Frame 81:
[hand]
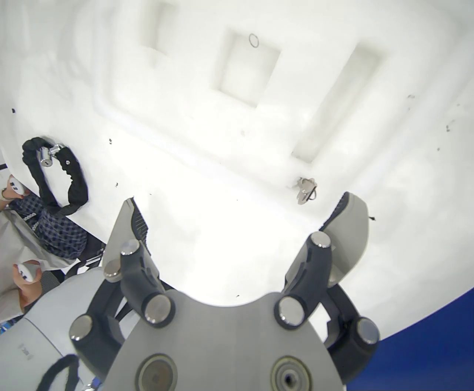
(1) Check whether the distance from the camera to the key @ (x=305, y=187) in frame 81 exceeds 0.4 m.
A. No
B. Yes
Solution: A.
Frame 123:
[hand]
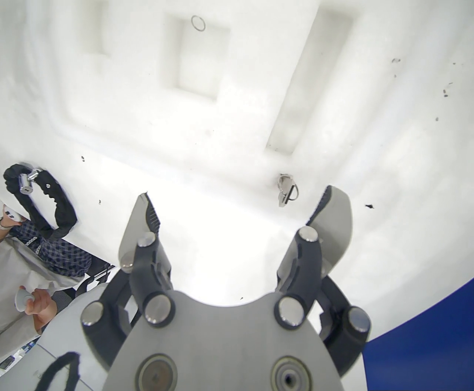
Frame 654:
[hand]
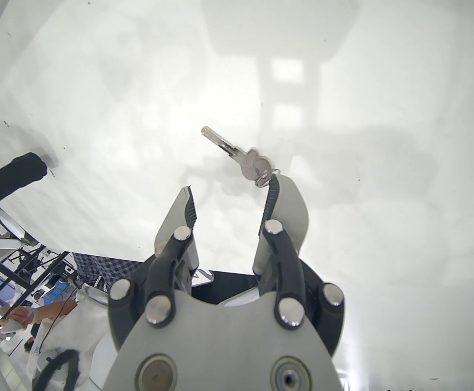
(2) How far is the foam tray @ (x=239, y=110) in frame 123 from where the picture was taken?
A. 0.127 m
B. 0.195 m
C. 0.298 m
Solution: A.
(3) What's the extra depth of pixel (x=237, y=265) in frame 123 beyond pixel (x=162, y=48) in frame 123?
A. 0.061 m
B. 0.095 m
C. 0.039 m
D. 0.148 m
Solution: D.
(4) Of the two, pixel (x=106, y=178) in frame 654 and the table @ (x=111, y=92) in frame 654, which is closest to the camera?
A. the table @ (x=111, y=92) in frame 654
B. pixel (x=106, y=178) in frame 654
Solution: A.
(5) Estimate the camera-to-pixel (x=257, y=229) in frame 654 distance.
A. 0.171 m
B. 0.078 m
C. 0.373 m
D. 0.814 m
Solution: A.
